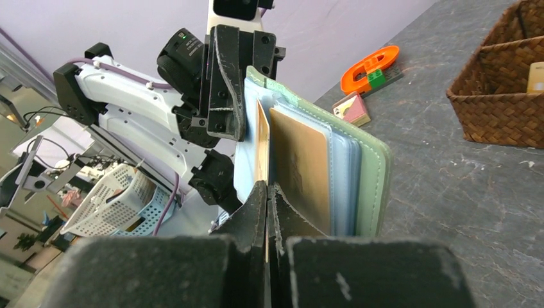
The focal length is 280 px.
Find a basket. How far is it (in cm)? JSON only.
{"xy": [101, 216], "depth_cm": 78.4}
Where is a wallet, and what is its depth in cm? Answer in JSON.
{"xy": [329, 163], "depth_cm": 10.8}
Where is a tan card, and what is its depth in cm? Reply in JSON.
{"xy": [301, 147], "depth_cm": 12.7}
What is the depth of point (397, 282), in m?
0.031
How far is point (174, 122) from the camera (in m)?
0.399
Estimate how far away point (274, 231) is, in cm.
8.1
